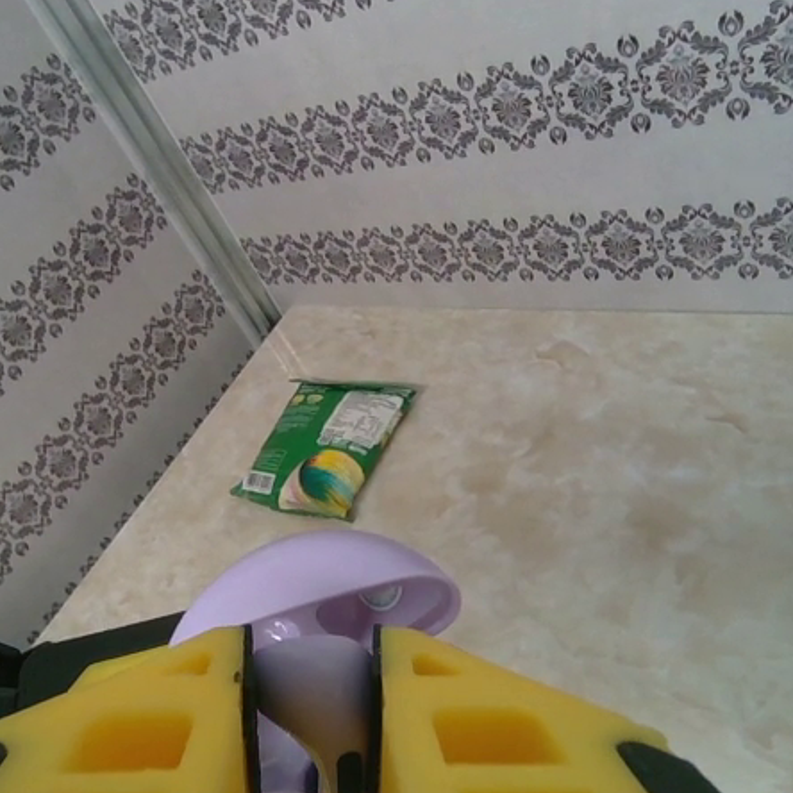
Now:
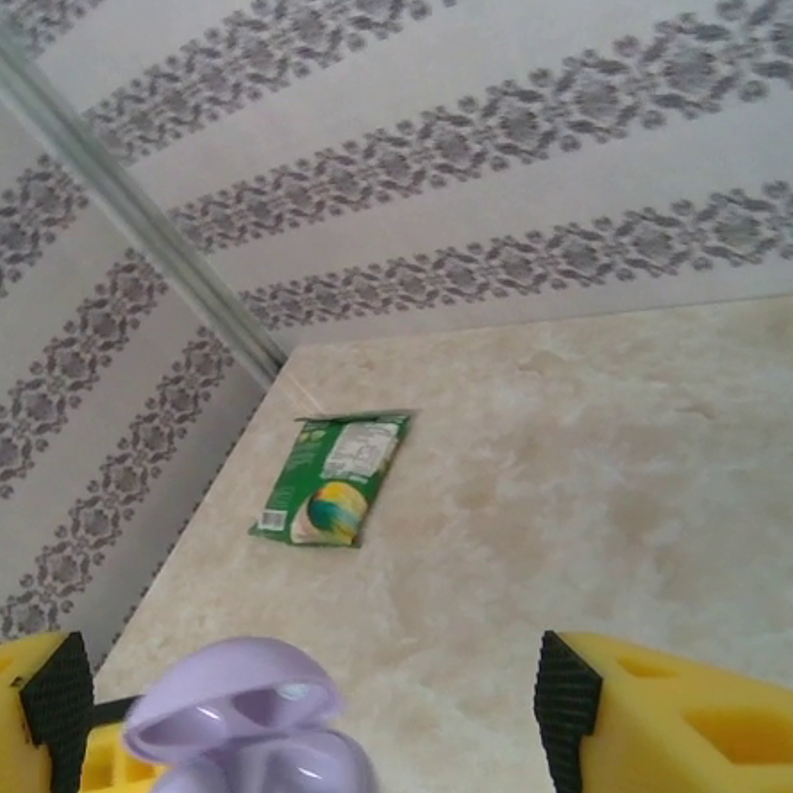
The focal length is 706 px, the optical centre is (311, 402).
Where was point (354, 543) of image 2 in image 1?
[348, 516]
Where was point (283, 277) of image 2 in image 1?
[293, 229]
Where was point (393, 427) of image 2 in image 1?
[398, 400]
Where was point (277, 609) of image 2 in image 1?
hidden
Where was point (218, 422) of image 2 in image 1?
[201, 373]
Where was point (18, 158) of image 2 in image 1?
[25, 52]
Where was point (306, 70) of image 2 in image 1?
[368, 1]
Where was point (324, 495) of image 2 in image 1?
[318, 462]
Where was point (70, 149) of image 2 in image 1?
[84, 52]
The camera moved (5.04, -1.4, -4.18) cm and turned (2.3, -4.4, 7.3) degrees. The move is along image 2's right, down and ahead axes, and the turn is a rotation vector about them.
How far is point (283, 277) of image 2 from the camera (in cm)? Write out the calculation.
Same point in image 1: (293, 229)
Lens distortion: small
Without the rotation = (293, 229) rotated by (-2.3, 4.4, -7.3) degrees = (327, 259)
Disparity in x = 327 - 283 = 44 px
Pixels from centre = 327 - 311 = 16 px
Depth = (focal length * move right - pixels from centre * move ahead) / disparity = (706 * 5.04 - 16 * (-4.18)) / 44 = (3558.24 - (-66.88)) / 44 = 3625.12 / 44 = 82.4 cm
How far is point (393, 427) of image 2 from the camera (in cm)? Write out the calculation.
Same point in image 1: (398, 400)
Lens distortion: small
Without the rotation = (398, 400) rotated by (-2.3, 4.4, -7.3) degrees = (454, 414)
Disparity in x = 454 - 393 = 61 px
Pixels from centre = 454 - 311 = 143 px
Depth = (focal length * move right - pixels from centre * move ahead) / disparity = (706 * 5.04 - 143 * (-4.18)) / 61 = (3558.24 - (-597.74)) / 61 = 4155.98 / 61 = 68.1 cm
